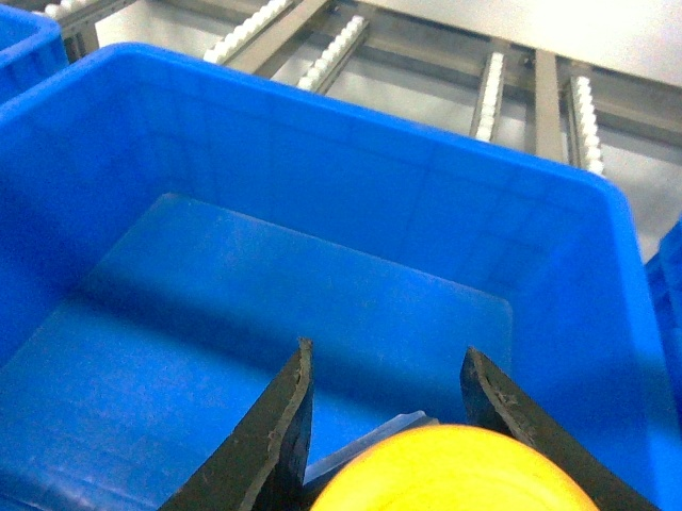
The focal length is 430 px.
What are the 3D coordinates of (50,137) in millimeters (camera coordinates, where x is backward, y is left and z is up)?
(-312, 216, 92)

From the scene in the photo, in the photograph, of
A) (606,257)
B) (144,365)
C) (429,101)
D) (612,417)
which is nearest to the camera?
(612,417)

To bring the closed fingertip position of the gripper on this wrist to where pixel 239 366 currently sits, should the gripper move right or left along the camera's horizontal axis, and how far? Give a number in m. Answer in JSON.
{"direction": "left", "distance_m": 0.100}

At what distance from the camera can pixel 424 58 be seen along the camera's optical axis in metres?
0.863

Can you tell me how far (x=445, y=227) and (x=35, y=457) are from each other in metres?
0.362

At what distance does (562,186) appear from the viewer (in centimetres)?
32.2

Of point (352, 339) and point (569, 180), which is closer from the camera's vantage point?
point (569, 180)

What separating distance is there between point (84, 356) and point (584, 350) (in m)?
0.379

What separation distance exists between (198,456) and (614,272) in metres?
0.317

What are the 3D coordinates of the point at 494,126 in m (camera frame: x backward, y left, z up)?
(-0.685, -0.238, 0.222)

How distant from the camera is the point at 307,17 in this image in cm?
79.4

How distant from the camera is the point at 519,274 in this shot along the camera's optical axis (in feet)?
1.306

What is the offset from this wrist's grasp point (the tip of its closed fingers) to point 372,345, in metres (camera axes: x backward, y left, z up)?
(-0.287, -0.014, -0.051)

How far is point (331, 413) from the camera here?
13.74 inches

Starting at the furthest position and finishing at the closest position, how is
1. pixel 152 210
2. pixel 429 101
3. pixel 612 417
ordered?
1. pixel 429 101
2. pixel 152 210
3. pixel 612 417

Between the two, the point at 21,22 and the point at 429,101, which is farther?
the point at 429,101

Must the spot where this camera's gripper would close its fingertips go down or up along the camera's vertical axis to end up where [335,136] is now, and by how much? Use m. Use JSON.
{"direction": "up", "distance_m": 0.126}

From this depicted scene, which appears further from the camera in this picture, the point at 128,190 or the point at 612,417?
the point at 128,190

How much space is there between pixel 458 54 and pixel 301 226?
25.38 inches

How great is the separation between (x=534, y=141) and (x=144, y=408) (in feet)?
2.033

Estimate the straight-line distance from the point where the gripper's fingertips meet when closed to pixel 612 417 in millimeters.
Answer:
196

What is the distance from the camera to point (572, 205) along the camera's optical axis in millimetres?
330

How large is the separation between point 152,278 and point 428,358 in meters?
0.267

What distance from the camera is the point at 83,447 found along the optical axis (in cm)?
31.1

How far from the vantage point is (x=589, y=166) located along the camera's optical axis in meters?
0.660

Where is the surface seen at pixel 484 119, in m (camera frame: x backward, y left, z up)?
(-0.704, -0.227, 0.238)

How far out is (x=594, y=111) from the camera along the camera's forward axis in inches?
32.53
